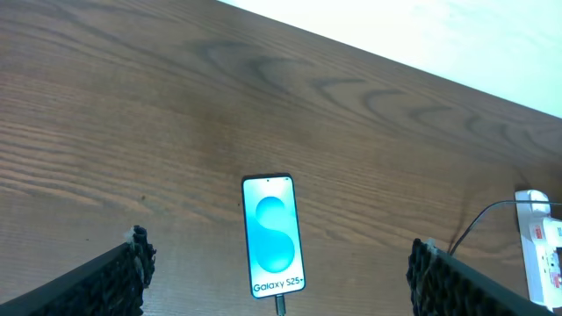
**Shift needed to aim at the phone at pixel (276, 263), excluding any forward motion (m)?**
0.010 to the left / 0.224 down

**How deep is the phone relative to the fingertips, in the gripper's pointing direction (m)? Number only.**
0.210

